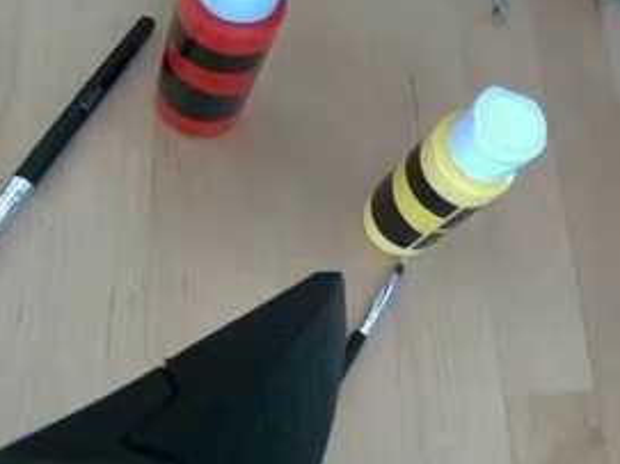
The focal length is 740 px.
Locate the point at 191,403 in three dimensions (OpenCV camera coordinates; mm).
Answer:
(-10, 15, 71)

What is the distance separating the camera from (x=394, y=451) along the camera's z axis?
289 millimetres

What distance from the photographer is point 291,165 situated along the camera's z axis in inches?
12.44

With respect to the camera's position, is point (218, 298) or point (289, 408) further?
point (218, 298)

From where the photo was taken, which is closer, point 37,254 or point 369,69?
point 37,254

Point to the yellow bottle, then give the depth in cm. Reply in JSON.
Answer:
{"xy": [456, 172], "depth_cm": 24.7}

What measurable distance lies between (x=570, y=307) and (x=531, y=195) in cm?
5.6

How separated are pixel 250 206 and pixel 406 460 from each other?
115mm

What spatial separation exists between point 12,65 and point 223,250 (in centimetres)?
10.2

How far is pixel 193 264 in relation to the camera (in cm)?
29.2

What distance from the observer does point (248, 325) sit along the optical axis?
0.293 ft

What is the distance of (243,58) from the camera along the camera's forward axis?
0.255m

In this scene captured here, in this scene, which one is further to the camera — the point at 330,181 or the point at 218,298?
the point at 330,181

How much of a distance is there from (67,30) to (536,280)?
220 mm

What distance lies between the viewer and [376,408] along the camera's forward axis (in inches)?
11.53

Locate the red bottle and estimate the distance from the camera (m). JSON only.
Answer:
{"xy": [225, 28], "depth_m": 0.240}

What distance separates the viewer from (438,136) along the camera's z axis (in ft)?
0.828

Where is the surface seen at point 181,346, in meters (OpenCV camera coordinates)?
(-0.043, 0.040, 0.282)

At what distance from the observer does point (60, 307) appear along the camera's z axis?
27.6 centimetres
